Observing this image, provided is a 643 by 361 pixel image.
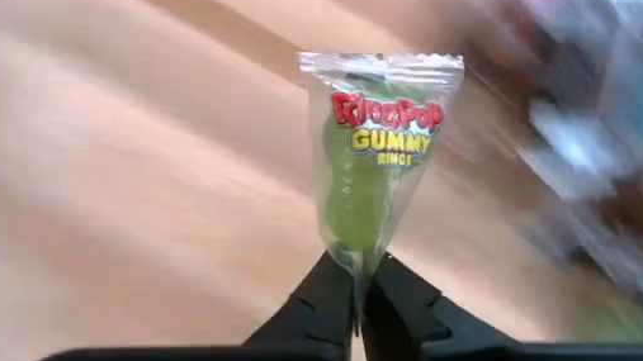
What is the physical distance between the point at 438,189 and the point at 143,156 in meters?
0.15

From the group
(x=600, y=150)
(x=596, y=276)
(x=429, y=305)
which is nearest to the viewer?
(x=429, y=305)

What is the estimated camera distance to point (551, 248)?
0.653ft

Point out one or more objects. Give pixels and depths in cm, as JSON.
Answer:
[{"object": "green gummy candy", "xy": [378, 146], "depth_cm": 9.0}]

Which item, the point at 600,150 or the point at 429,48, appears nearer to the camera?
the point at 600,150

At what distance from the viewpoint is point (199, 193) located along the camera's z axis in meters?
0.20

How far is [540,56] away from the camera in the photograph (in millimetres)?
180

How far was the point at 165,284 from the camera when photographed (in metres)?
0.20

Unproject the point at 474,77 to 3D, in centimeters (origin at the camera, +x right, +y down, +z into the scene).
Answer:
(7.6, -5.1, 20.4)

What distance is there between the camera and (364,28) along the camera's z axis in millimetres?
206

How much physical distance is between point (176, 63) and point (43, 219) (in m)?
0.10

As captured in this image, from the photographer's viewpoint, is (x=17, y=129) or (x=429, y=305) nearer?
(x=429, y=305)

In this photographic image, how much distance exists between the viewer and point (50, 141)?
204mm

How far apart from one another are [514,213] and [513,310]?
4.7cm

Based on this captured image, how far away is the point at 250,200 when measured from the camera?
7.95 inches

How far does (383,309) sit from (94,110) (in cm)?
19.0

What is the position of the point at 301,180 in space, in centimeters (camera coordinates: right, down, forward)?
(-1.0, 0.0, 20.2)

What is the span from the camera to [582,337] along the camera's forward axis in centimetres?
19.6
